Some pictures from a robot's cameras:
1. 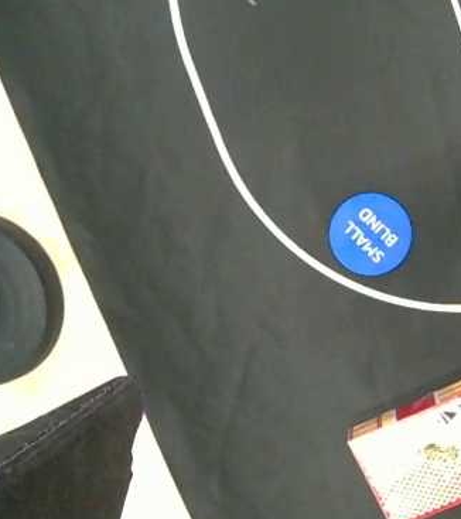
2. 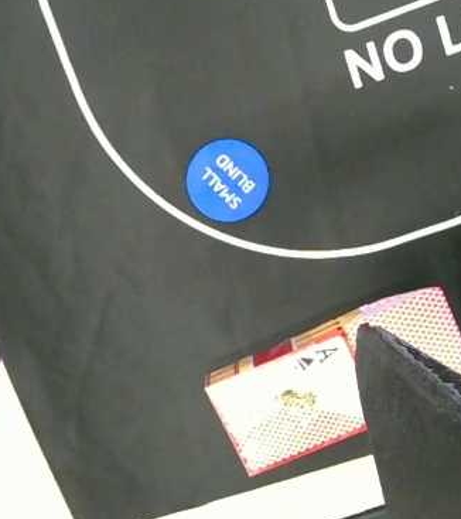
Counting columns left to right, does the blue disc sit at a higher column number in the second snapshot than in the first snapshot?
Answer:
no
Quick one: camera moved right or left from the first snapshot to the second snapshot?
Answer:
right
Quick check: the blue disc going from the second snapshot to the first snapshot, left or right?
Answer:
right
